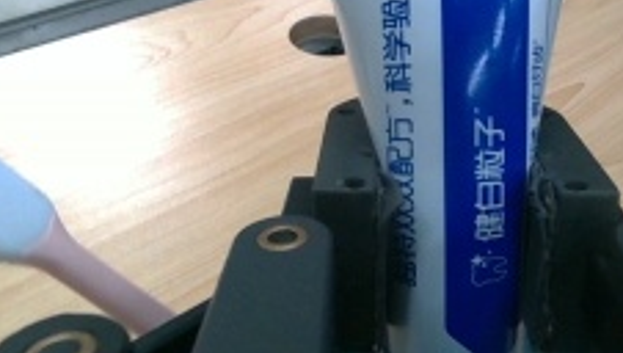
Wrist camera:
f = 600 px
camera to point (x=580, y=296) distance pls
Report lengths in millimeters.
80 mm

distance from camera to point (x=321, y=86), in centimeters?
34.4 cm

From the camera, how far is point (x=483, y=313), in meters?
0.088 m

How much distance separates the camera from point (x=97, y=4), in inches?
61.5 in

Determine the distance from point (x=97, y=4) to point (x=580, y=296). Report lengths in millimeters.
1647 mm

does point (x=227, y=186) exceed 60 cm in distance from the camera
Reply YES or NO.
NO

